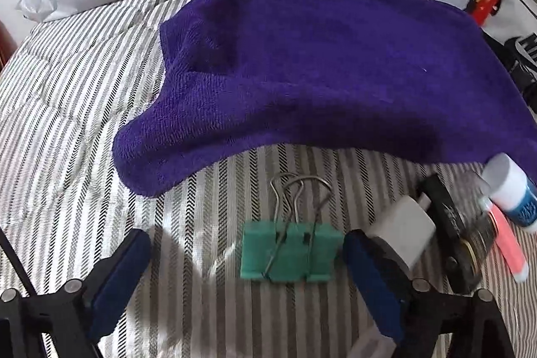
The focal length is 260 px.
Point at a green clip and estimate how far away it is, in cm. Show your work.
Pixel: (283, 251)
Endpoints: (244, 224), (340, 231)
Apparent size = sqrt((340 - 244)^2 + (231 - 224)^2) = 96 px
Real size: about 4.2 cm
Depth = focal length * real size / apparent size = 260 * 4.2 / 96 = 11.4 cm
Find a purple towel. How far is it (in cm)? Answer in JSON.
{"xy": [294, 52], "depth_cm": 17.6}
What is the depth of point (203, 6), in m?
0.15
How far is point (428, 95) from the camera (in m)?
0.17
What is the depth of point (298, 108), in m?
0.12
